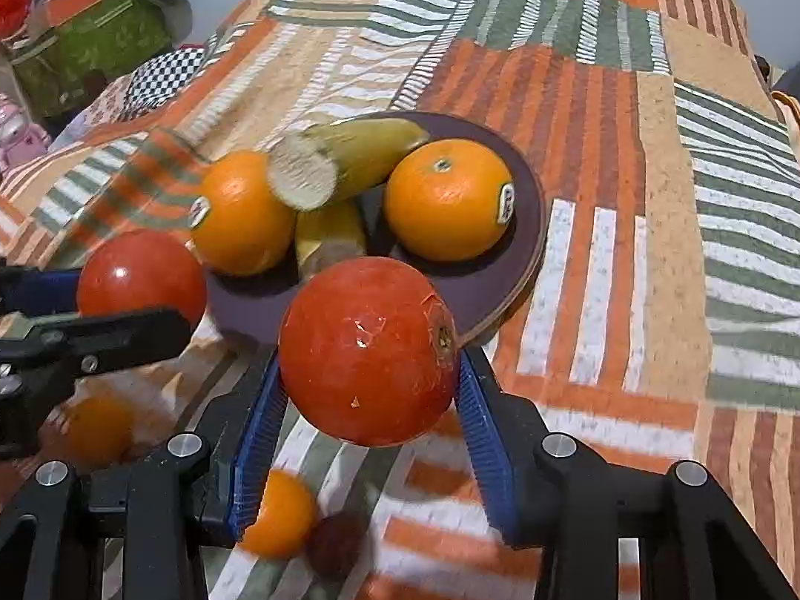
What does the labelled orange located at 448,199 measure across in cm? Leave out the unit. 6.2
So how far is the plate located at 477,289 from the patchwork cloth located at 695,317 in cm? Leave out the unit. 10.9
depth from camera for the labelled orange located at 448,199
I need it in cm. Leave out the unit. 20.2
What's the distance to the patchwork cloth located at 695,317 from the camera position in cm? Leave out the unit. 17.3
